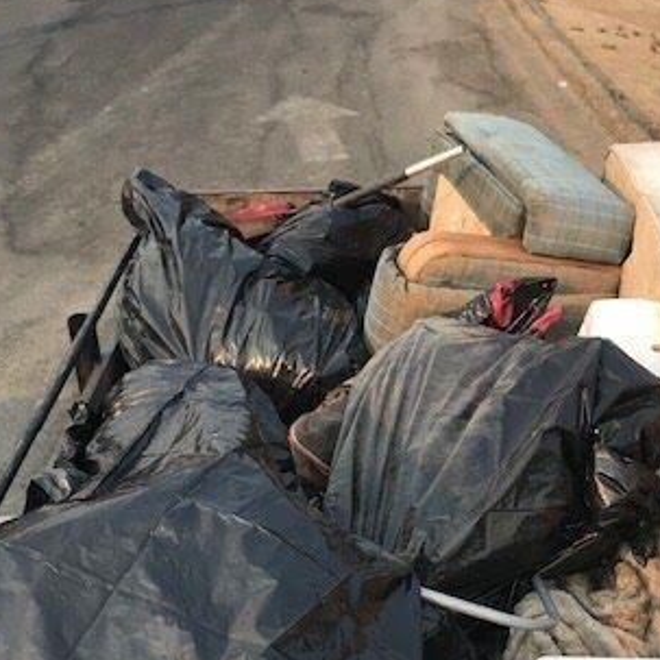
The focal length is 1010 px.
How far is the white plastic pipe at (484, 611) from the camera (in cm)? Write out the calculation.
Edges: (425, 601), (551, 615)
True span ≈ 26.6 cm
Span in the image = √((551 - 425)² + (615 - 601)²) = 127 px
Distance from the camera = focal length × true span / span in the image = 1010 × 26.6 / 127 = 211.5 cm
